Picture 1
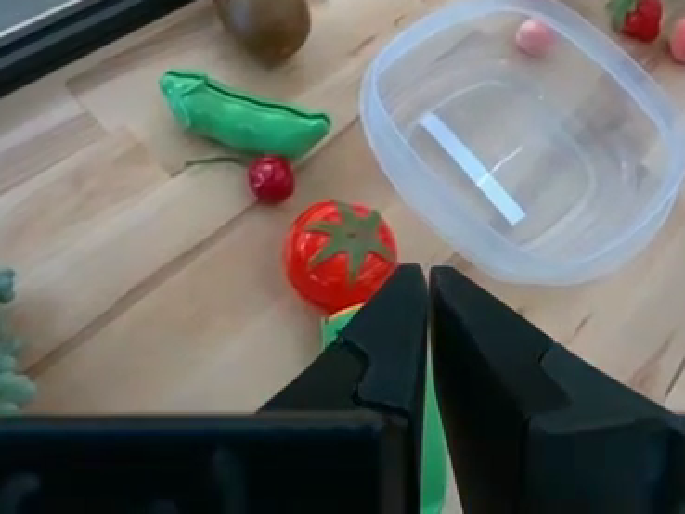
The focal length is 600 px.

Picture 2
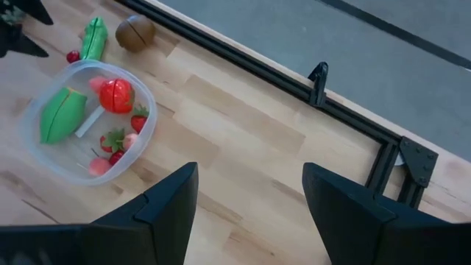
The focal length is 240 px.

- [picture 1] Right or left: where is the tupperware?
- right
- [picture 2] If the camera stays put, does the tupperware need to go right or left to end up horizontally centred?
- right
